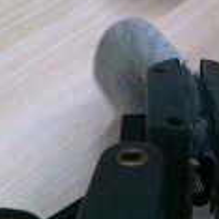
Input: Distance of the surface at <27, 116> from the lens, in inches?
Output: About 7.3 inches.
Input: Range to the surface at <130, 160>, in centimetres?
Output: About 7.4 centimetres.
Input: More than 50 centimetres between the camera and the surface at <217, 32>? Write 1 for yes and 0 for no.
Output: 0
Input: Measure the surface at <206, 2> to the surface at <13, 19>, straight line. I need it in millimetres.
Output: About 107 millimetres.
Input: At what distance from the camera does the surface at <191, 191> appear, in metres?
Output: About 0.082 metres.
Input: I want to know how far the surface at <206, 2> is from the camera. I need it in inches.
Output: About 8.9 inches.
